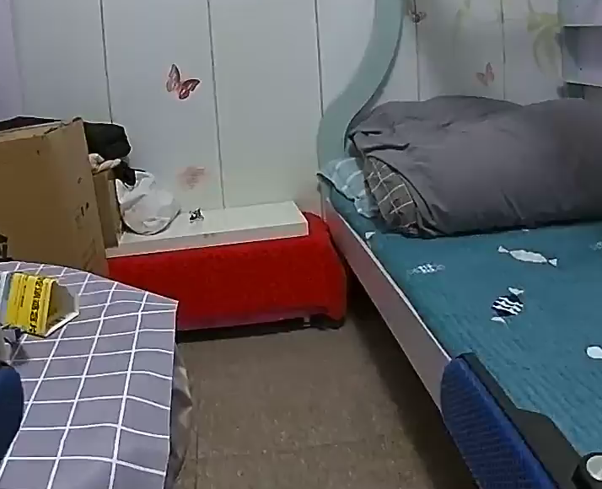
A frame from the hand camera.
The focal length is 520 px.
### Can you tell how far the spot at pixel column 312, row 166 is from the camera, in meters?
2.00

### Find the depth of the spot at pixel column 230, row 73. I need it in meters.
1.83

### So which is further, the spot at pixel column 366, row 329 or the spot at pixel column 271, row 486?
spot at pixel column 366, row 329

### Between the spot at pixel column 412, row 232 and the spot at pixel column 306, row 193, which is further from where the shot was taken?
spot at pixel column 306, row 193

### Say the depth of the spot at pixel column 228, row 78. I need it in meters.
1.84

